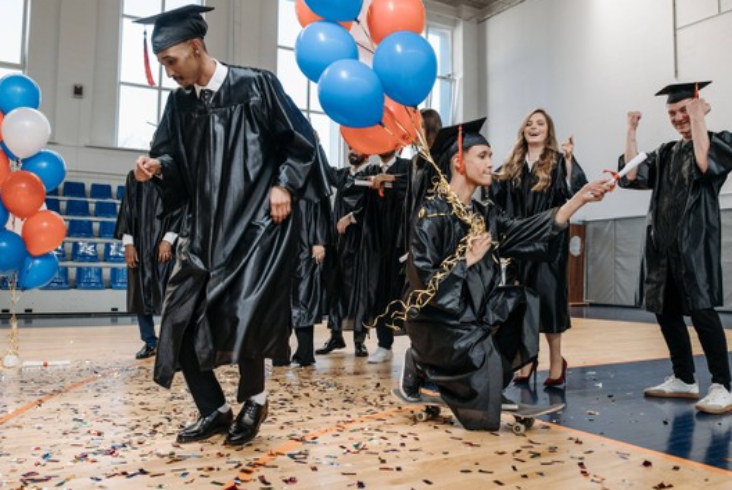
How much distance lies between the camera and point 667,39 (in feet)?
38.5

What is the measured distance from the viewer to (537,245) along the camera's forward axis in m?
2.91

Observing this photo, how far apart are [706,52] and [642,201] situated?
115 inches

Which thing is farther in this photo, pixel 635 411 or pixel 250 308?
pixel 635 411

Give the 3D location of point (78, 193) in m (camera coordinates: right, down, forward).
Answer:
(-5.07, -0.90, 11.17)

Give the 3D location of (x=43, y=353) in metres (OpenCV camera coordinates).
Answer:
(-2.69, 0.90, 5.30)

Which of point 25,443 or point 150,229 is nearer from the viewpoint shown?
point 25,443

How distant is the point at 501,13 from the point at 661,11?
466cm

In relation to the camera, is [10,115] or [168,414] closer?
[168,414]

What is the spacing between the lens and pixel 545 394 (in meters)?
3.51

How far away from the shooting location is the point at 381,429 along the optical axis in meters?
2.72

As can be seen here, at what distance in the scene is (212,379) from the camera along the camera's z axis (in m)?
2.55

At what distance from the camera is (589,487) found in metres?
1.94

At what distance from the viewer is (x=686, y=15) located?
1138cm

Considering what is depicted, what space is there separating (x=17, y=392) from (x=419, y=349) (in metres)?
2.41

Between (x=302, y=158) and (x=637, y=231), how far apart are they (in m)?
11.3

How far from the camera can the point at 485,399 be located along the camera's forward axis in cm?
263

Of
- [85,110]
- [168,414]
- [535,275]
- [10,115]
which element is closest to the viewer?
[168,414]

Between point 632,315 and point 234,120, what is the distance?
950 cm

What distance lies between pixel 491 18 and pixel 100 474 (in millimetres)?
15925

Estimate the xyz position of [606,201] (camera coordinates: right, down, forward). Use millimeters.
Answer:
(5093, -908, 13056)

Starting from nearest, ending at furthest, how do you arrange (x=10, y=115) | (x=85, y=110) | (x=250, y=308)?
(x=250, y=308) < (x=10, y=115) < (x=85, y=110)

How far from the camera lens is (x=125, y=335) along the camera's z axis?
6972 mm
